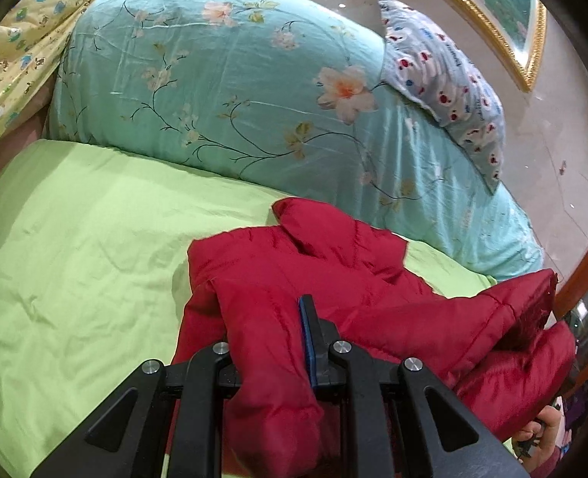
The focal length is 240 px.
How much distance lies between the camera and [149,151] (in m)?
0.36

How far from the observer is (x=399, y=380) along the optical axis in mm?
66

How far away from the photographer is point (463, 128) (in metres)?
0.43

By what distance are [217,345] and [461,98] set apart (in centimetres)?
61.1

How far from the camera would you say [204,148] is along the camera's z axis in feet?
1.21

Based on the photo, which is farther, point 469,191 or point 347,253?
point 469,191

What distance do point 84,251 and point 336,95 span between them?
0.44 m

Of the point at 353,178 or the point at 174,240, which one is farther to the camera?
the point at 353,178

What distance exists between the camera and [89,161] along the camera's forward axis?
0.29 m

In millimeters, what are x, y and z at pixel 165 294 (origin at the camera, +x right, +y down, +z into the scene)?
(-155, 67, 251)

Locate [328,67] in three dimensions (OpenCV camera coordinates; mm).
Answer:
(60, -273, 304)

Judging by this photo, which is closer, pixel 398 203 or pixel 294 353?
pixel 294 353

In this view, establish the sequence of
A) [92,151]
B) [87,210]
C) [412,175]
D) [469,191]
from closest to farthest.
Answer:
[87,210] < [92,151] < [412,175] < [469,191]

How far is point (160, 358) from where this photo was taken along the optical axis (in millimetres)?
200

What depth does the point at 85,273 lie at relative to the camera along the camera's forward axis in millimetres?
201

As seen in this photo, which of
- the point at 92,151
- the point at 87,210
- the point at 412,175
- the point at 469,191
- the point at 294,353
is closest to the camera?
the point at 294,353

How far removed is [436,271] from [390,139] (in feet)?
1.20

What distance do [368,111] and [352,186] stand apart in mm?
157

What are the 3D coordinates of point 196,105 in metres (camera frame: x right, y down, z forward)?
(-0.155, -0.216, 0.315)

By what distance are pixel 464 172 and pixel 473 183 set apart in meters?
0.06

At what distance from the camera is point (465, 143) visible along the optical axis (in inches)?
18.69

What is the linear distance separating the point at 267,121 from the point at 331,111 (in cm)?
10.8

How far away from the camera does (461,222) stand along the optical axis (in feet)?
1.92
